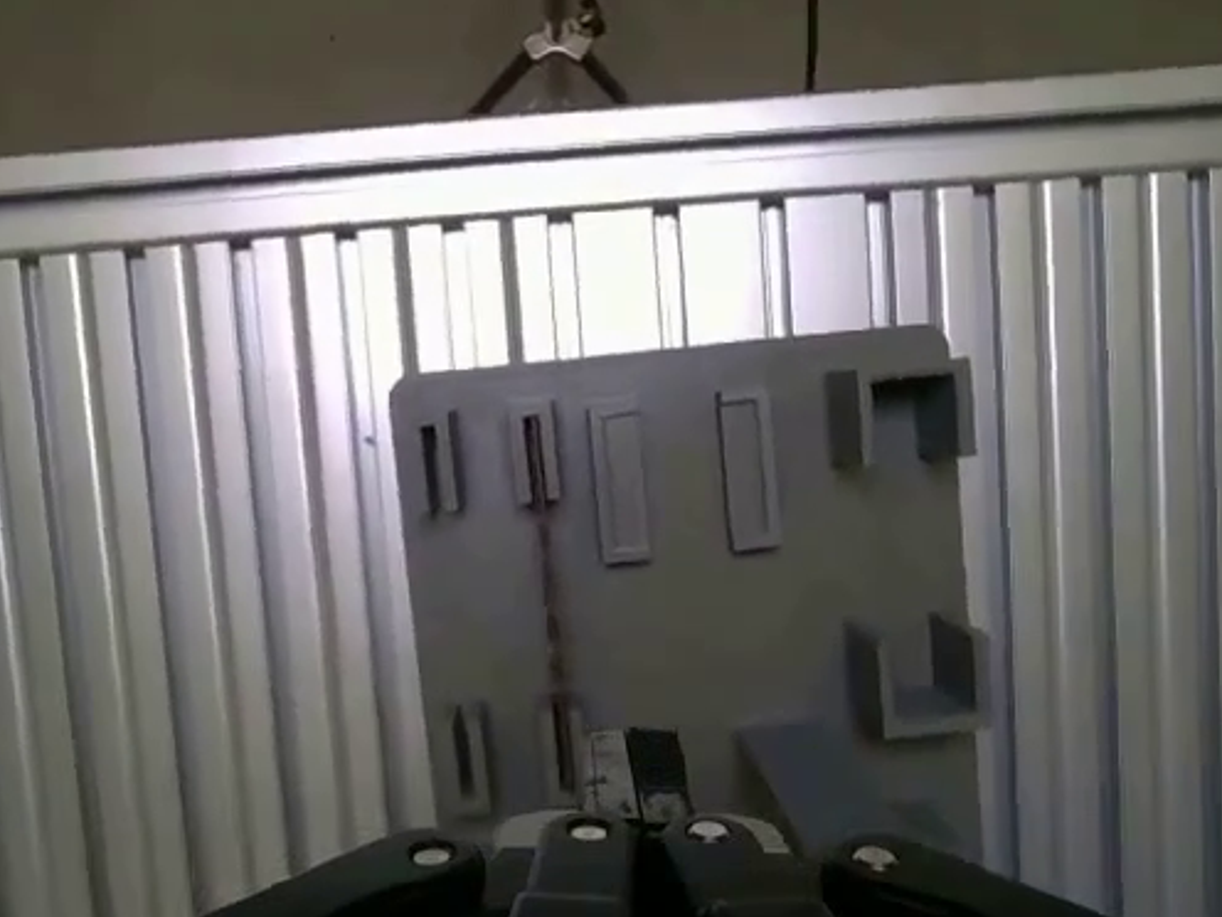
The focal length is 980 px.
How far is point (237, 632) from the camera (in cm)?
37.0
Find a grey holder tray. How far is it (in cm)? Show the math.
Location: (740, 501)
Opposite edges: (417, 621), (963, 588)
Size in the image = sqrt((963 - 417)^2 + (621 - 588)^2) = 547 px
Physical size: about 20.3 cm
Depth = focal length * physical size / size in the image = 980 * 20.3 / 547 = 36.4 cm
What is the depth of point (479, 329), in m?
0.361
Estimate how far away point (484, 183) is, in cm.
35.8
